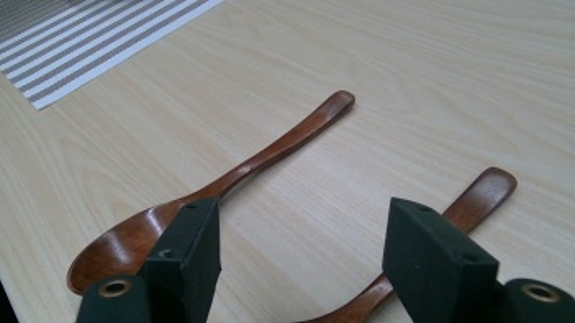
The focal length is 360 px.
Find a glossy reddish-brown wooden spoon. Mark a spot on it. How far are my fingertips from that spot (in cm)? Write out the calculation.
Where the fingertips would meet: at (296, 217), depth ≈ 11.2 cm
Glossy reddish-brown wooden spoon: at (113, 256), depth ≈ 17.3 cm
Forward = object depth - fingertip depth = 17.3 - 11.2 = 6.1 cm
Right of the fingertips ≈ -8.4 cm
Down from the fingertips ≈ 2.3 cm
Total distance = √(forward² + right² + down²) = √(6.1² + (-8.4)² + 2.3²) = 10.6 cm
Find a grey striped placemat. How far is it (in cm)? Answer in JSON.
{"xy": [53, 41], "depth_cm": 34.6}
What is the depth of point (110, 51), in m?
0.315
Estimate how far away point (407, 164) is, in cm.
19.1
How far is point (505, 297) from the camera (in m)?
0.066
